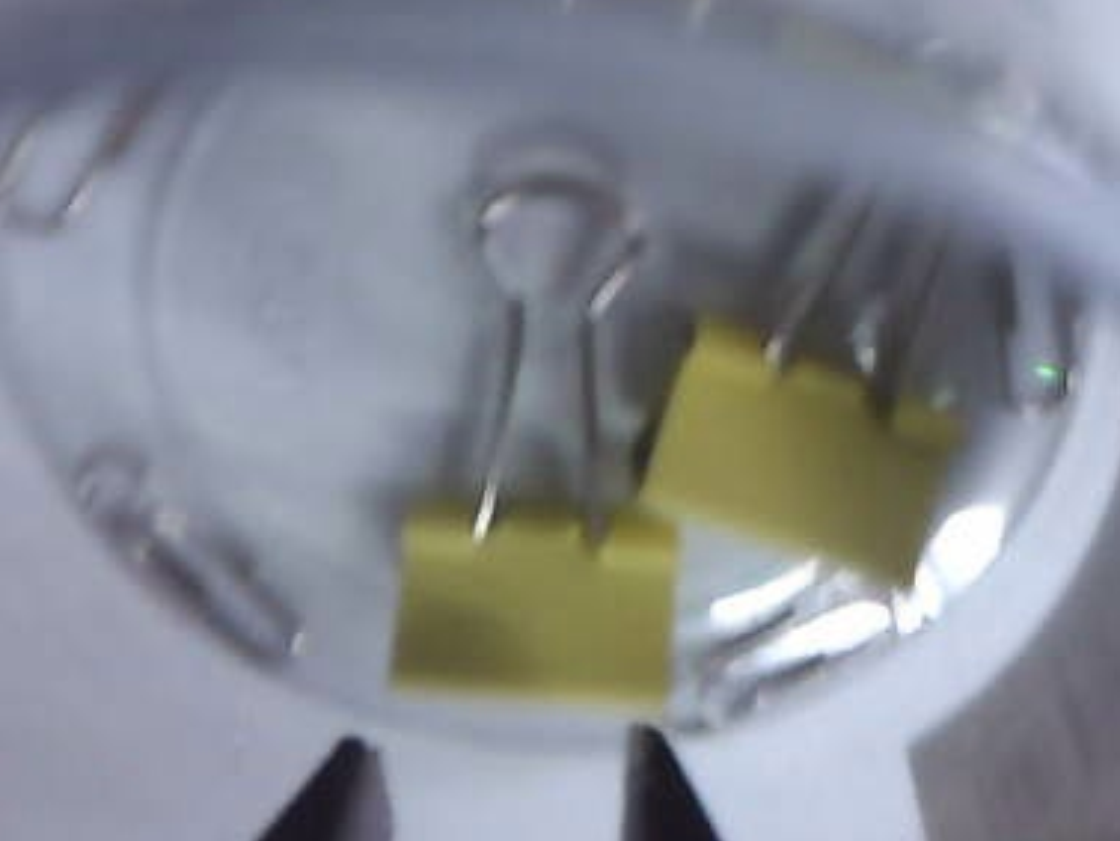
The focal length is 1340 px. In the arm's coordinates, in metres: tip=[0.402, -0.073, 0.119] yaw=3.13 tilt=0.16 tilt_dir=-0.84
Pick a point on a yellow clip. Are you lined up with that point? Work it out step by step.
Yellow clip: at (770, 453)
Where the gripper would land: (570, 543)
Gap right in the picture ~ 0.017 m
Gap up in the picture ~ 0.011 m
Picture right, in the arm's axes = (cos(yaw), sin(yaw)) = (cos(3.13), sin(3.13)) = (-1.000, 0.012)
Picture up, in the arm's axes = (-sin(yaw), cos(yaw)) = (-0.012, -1.000)
Move = gap right * picture right + gap up * picture up = 0.017 * (-1.000, 0.012) + 0.011 * (-0.012, -1.000) = (-0.017, -0.011) m
Goal = tip + move = (0.402, -0.073) + (-0.017, -0.011) = (0.385, -0.084) m
Length of the move = sqrt((-0.017)**2 + (-0.011)**2) = 0.02025 m
Lined up (within 0.02 m)? 0.02025 >= 0.02, so no
